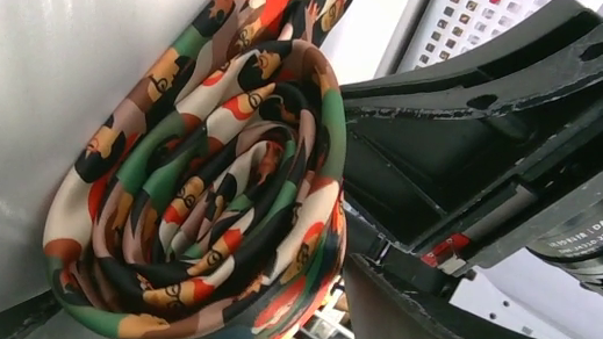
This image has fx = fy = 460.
[request] Give the lateral move that would center the gripper on the patterned cloth seen at (193, 242). A rough figure will do.
[reply] 9mm left
